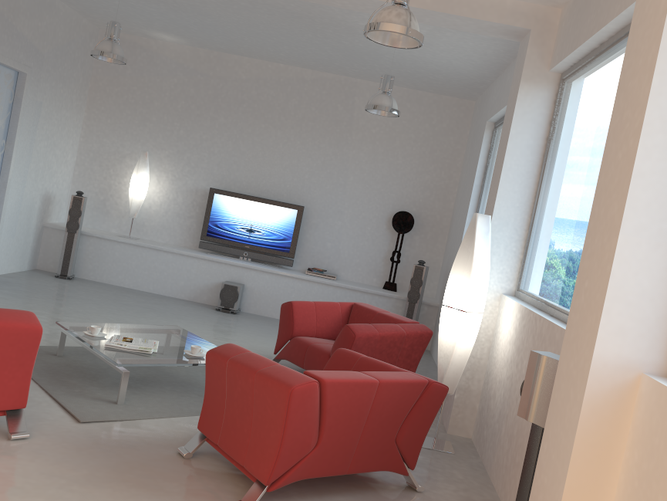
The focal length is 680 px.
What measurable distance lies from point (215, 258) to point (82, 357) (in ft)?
12.4

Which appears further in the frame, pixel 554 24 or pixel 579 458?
pixel 554 24

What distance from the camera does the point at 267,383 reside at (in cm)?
353

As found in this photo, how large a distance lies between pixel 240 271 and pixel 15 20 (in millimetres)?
4039

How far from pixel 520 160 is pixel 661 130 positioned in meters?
2.80

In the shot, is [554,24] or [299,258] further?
[299,258]

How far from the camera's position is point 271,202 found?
31.5 feet

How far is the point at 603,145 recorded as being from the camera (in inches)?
161

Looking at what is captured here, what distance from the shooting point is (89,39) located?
31.5 ft

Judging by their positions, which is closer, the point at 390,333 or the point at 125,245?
the point at 390,333

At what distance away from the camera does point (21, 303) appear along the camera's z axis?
23.5 ft

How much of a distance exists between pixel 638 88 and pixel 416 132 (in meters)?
7.01

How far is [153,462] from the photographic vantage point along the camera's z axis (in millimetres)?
3880

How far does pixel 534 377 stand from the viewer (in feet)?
10.7

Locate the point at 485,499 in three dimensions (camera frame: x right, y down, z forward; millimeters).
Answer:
(952, 1560, 4304)

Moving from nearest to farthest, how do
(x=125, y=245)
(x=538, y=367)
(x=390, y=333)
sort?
1. (x=538, y=367)
2. (x=390, y=333)
3. (x=125, y=245)

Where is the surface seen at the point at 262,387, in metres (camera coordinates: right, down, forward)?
(-0.37, 0.71, 3.58)

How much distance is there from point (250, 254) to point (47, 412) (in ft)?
18.0

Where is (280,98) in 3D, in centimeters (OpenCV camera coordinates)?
(-76, -218, 978)

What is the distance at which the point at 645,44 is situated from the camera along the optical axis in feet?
9.14

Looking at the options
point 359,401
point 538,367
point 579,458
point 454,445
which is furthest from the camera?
point 454,445

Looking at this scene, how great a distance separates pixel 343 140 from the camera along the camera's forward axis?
9763 mm

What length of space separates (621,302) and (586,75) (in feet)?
8.55
